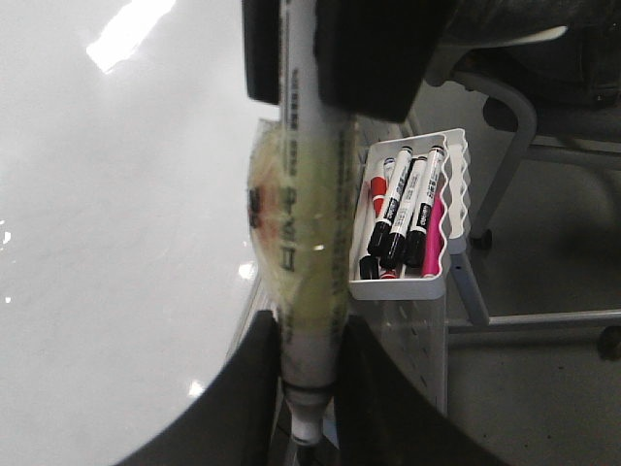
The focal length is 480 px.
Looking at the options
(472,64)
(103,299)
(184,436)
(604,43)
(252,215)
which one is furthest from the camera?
(472,64)

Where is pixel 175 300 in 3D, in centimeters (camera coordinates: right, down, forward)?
(-5.9, 3.8, 20.7)

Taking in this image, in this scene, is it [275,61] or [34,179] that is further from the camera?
[34,179]

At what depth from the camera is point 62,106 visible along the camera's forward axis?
23.9cm

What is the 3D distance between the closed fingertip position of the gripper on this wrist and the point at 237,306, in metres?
0.106

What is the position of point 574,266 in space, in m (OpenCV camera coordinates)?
(0.679, 0.137, 1.243)

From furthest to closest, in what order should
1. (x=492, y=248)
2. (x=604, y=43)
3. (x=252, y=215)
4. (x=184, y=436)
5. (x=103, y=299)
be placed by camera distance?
(x=492, y=248)
(x=604, y=43)
(x=103, y=299)
(x=252, y=215)
(x=184, y=436)

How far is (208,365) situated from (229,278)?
42mm

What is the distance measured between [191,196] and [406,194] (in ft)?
0.933

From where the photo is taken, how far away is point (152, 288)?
0.206m

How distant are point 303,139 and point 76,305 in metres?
0.151

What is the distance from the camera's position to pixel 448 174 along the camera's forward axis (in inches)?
20.09

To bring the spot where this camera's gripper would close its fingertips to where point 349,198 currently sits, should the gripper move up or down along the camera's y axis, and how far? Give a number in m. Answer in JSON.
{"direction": "up", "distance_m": 0.036}

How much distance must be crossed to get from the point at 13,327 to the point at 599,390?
44.83 inches

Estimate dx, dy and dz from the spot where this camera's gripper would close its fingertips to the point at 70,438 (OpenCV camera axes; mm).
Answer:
(-81, 43, 48)

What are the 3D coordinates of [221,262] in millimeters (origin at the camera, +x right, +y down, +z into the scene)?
(-43, 23, 228)

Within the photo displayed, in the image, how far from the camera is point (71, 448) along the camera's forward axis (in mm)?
162

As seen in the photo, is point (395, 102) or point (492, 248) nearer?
point (395, 102)

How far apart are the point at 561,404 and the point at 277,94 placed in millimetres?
1134

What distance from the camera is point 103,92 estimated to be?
255 mm

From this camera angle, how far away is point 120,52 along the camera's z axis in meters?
0.277

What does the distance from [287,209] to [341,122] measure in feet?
0.058

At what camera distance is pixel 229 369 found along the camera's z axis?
0.283ft

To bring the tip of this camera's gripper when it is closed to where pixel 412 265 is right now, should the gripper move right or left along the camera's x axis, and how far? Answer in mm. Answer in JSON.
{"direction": "right", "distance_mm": 90}

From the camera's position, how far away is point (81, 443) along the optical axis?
164mm

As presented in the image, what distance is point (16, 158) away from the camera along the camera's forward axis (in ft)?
0.700

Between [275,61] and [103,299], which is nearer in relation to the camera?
[275,61]
